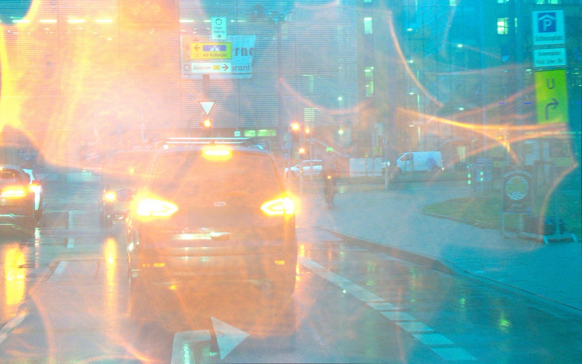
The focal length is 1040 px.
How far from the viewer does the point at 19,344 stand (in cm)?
889

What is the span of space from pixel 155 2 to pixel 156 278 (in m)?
30.5

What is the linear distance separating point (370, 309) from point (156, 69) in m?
30.4

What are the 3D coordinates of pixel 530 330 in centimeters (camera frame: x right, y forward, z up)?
(441, 1901, -277)

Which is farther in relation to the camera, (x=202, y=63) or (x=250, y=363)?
(x=202, y=63)

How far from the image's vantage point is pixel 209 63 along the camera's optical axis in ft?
132

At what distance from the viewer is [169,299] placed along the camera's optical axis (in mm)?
10502

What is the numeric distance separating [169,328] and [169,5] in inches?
1209

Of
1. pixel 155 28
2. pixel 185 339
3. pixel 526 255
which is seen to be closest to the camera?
pixel 185 339

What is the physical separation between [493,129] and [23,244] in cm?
1078

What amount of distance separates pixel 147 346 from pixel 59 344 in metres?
1.25

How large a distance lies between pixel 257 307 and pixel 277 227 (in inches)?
33.1

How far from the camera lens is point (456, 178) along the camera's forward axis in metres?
17.3

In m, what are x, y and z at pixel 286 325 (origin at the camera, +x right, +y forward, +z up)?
(-0.03, 10.61, -1.49)

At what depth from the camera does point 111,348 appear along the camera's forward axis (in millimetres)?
10319

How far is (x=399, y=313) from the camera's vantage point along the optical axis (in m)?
10.8

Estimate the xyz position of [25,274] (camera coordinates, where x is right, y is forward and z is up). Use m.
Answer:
(-5.69, 22.44, -2.06)

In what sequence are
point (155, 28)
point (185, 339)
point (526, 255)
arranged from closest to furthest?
point (185, 339) < point (526, 255) < point (155, 28)

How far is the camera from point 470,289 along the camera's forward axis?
17.0 meters

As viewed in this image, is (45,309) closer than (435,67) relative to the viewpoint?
Yes

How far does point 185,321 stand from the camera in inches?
415

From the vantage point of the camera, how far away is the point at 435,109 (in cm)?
1728
